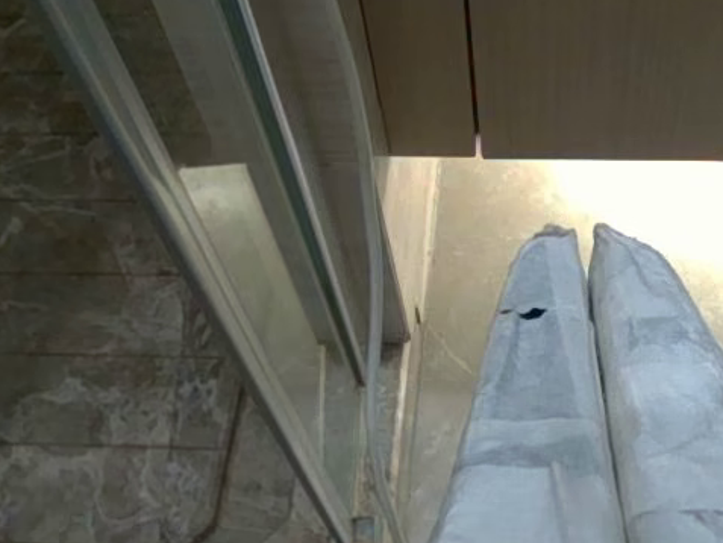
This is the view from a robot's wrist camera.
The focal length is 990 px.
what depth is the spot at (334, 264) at Roughly 606 millimetres.
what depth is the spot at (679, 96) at Roughly 556 millimetres.
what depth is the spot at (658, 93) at Roughly 557 millimetres.
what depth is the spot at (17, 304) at Roughly 809 millimetres.
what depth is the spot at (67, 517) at Roughly 700 millimetres.
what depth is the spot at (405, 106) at Roughly 593 millimetres.
